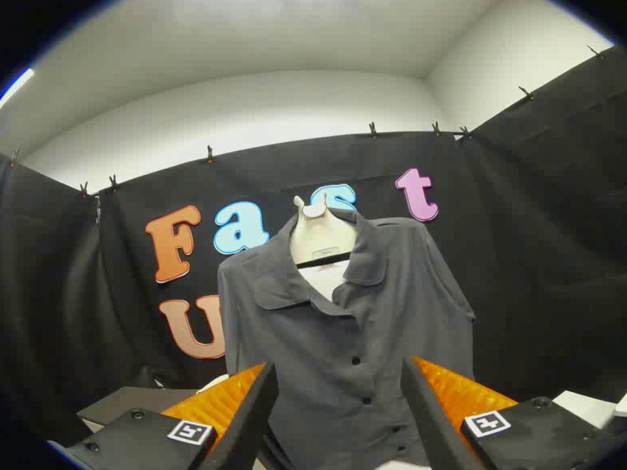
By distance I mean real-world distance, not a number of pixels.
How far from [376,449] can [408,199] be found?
1.094 metres

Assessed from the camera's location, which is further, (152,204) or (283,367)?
(152,204)

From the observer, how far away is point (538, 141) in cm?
78.7

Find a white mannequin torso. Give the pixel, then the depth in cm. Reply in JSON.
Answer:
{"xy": [320, 235], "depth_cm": 47.2}

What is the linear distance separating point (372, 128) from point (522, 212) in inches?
35.13

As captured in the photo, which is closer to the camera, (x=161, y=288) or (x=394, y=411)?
(x=394, y=411)

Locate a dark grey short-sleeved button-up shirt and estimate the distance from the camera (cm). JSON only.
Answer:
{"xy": [345, 342], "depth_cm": 39.6}

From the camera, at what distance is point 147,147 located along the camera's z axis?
4.180 feet

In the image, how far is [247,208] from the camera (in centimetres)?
112.1

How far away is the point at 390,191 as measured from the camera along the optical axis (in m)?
1.146

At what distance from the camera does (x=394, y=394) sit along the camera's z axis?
360 mm

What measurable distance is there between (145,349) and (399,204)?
1.454 m

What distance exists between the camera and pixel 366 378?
368mm

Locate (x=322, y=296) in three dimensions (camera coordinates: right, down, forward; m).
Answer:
(0.014, 0.112, 0.413)

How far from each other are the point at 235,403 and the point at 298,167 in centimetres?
117.1

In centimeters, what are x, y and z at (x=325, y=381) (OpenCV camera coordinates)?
(1.6, 28.0, 37.8)

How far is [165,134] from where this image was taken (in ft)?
4.295

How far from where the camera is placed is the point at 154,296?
1050mm

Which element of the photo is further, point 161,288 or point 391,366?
point 161,288
